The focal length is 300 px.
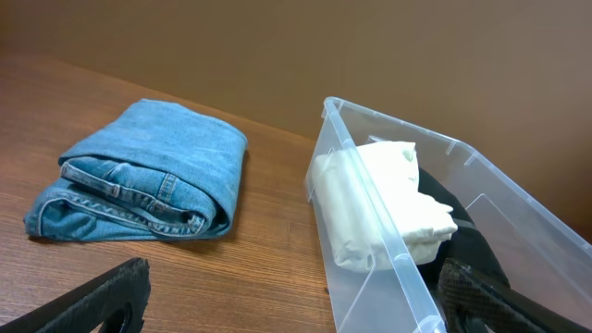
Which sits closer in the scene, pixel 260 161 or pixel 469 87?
pixel 260 161

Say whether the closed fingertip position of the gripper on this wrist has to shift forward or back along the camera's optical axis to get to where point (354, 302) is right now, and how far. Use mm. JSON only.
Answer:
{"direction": "forward", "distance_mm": 154}

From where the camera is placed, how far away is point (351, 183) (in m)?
0.296

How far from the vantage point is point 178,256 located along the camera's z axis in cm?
28.7

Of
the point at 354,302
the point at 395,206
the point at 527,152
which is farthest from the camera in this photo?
the point at 527,152

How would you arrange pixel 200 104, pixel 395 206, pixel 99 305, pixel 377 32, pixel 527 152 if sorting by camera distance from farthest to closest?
pixel 527 152, pixel 200 104, pixel 377 32, pixel 395 206, pixel 99 305

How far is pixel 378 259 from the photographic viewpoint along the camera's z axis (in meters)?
0.227

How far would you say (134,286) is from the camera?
0.285ft

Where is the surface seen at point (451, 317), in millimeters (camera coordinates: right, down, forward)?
(45, 44, 87)

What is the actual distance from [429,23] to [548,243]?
0.385 m

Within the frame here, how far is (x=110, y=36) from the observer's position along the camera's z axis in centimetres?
51.3

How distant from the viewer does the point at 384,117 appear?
460 millimetres

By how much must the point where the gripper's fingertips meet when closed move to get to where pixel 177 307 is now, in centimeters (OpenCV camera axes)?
(-9.9, 8.2, 15.1)

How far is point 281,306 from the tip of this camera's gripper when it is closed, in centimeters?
21.0

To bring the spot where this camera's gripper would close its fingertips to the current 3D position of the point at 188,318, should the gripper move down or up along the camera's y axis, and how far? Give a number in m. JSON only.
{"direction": "down", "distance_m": 0.089}

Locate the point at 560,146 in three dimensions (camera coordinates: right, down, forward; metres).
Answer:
(0.586, -0.046, 0.664)

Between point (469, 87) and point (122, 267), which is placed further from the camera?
point (469, 87)

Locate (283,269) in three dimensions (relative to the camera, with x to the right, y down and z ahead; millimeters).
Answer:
(-15, 109, 318)

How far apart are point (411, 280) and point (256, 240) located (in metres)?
0.197

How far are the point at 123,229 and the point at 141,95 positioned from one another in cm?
32.7

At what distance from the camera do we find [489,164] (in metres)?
0.459

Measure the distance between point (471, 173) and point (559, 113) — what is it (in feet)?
1.053

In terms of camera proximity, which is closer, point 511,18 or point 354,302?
point 354,302

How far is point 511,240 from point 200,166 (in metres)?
0.406

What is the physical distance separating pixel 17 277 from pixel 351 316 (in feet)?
0.857

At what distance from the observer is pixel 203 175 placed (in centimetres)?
31.7

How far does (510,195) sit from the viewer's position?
41.0 cm
